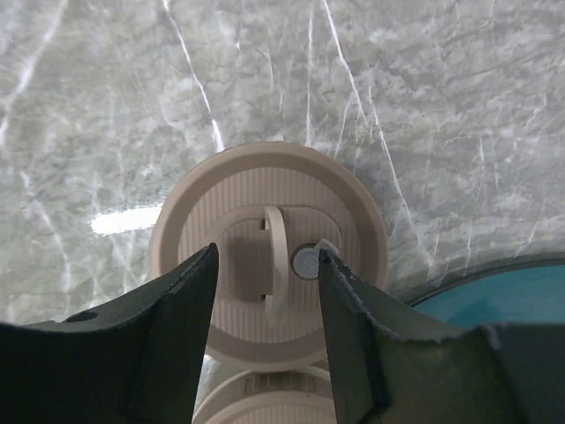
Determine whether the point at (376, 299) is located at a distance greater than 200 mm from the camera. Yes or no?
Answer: no
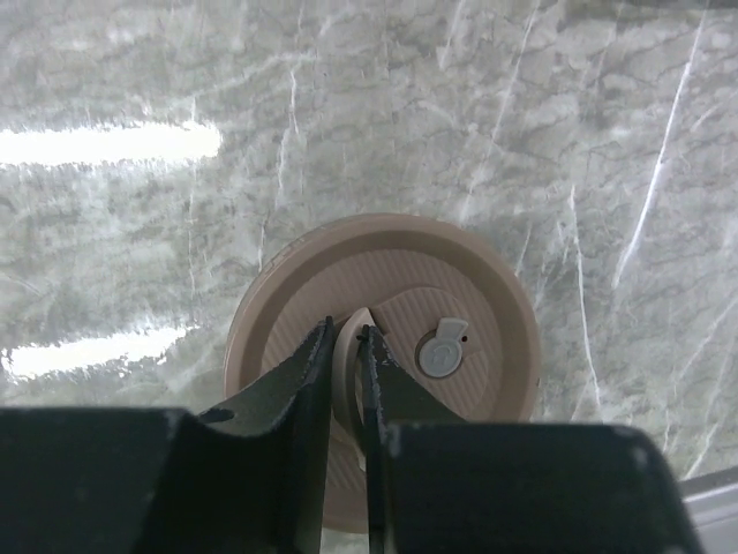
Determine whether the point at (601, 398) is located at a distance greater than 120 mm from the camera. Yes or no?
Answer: yes
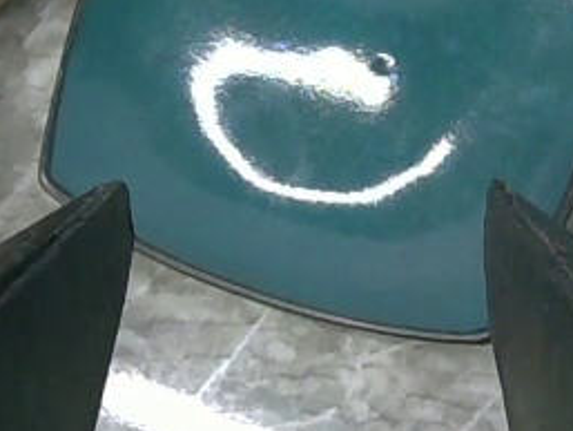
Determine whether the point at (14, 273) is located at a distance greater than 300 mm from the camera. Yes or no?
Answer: no
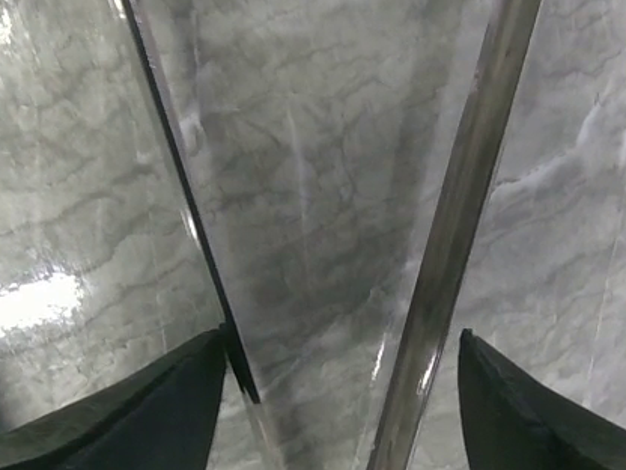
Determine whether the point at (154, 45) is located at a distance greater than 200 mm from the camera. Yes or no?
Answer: no
